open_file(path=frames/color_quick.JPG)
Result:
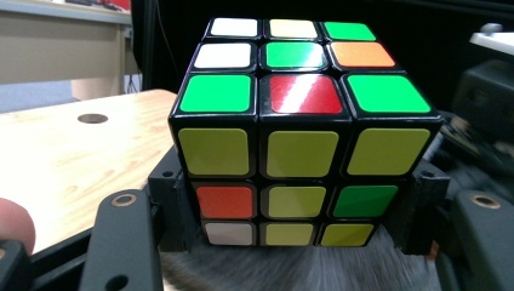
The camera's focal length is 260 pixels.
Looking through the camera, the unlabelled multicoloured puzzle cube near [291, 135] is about 65 millimeters away.
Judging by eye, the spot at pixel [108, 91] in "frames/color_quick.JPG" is 1800 millimeters from the camera.
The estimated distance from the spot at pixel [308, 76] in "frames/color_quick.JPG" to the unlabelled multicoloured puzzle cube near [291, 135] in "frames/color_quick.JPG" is 20 millimeters.
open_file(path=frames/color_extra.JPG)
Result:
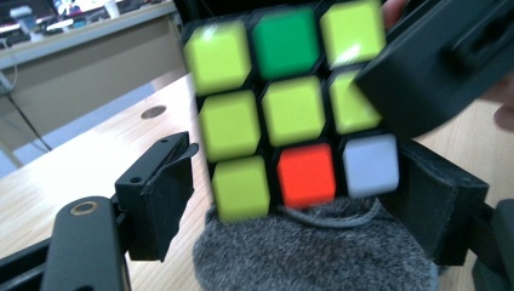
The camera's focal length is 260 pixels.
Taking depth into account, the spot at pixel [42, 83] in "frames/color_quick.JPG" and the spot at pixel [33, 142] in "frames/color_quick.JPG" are 1387 millimeters apart.
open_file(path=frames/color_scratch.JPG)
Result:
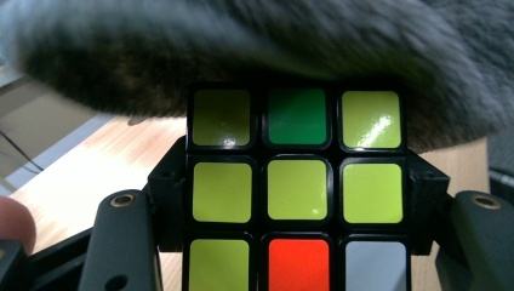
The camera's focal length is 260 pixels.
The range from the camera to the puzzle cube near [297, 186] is 74 millimeters.
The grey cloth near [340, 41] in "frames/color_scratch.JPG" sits 73 millimeters from the camera.
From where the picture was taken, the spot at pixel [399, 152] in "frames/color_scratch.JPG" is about 73 millimeters away.
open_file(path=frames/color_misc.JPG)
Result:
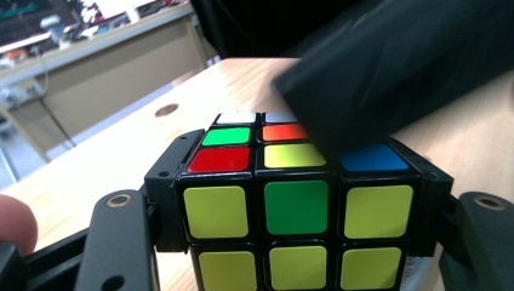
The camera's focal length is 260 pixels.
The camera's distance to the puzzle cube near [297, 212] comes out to 72 millimeters.
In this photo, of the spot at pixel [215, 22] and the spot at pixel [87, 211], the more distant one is the spot at pixel [215, 22].
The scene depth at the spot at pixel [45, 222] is 316 millimeters.
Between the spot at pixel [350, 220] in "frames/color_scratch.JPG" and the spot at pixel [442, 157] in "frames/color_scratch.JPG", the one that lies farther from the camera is the spot at pixel [442, 157] in "frames/color_scratch.JPG".
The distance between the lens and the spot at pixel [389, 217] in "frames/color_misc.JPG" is 71 millimeters.
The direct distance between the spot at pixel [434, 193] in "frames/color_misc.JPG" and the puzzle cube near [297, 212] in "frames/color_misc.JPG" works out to 37 millimeters.
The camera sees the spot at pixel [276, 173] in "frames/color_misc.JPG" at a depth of 69 millimeters.
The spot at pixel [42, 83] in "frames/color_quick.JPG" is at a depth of 1420 millimeters.
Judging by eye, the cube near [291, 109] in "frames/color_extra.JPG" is 65 millimeters from the camera.
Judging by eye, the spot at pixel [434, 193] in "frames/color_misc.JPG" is 70 millimeters from the camera.
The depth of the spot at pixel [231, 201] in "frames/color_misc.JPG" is 71 millimeters.
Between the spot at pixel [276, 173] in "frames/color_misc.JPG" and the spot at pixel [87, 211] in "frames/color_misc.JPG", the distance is 326 millimeters.
